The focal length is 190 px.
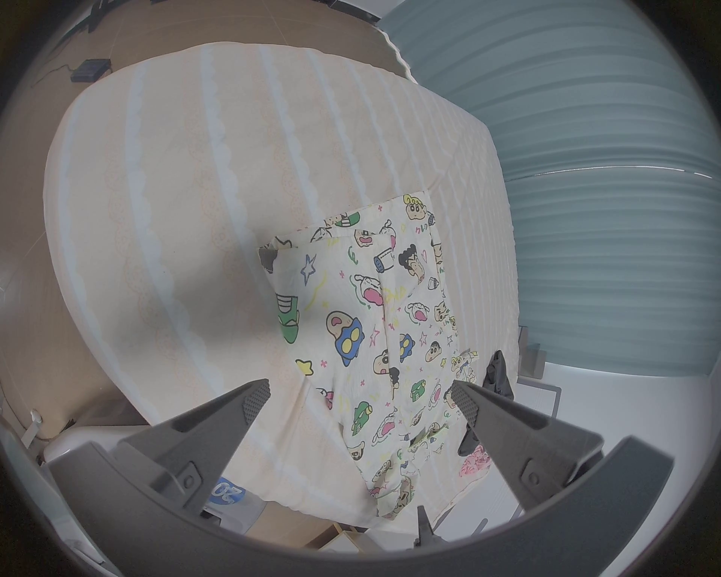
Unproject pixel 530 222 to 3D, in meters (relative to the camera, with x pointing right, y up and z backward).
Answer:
(1.174, 0.458, -1.035)

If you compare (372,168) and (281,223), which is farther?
(372,168)

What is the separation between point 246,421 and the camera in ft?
0.227

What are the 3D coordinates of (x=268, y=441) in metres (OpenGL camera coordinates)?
(-0.098, -0.163, -0.162)

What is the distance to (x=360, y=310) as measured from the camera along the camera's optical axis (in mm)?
214

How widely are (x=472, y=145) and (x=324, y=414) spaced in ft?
2.797

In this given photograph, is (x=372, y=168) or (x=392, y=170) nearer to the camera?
(x=372, y=168)

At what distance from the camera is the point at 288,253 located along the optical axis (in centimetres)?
13.9

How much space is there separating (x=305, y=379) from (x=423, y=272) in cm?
22.2

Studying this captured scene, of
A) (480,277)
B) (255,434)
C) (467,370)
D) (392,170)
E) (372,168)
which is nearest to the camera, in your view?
(255,434)

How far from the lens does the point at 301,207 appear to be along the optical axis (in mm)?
186

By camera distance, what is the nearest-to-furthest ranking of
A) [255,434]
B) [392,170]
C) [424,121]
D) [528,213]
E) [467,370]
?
[255,434] → [392,170] → [424,121] → [467,370] → [528,213]

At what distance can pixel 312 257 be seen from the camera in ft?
0.531

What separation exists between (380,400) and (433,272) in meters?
0.231

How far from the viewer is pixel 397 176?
27.9cm

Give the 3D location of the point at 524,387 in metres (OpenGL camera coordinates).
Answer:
(1.505, -0.909, -1.324)

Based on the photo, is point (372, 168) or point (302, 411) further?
point (372, 168)

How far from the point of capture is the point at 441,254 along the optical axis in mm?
334

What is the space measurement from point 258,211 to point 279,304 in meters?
0.089

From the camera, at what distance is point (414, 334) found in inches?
12.17

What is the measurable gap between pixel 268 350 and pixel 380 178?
260 mm

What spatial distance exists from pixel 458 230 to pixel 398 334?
31.2 cm

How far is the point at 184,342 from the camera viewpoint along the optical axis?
121mm
